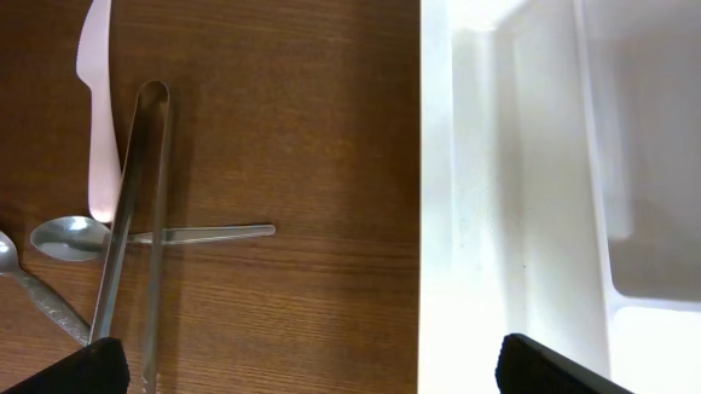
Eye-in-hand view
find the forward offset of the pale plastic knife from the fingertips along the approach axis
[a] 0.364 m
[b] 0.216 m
b
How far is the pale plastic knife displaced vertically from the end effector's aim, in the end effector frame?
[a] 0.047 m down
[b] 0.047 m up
b
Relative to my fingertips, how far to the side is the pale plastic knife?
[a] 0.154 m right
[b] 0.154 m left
b
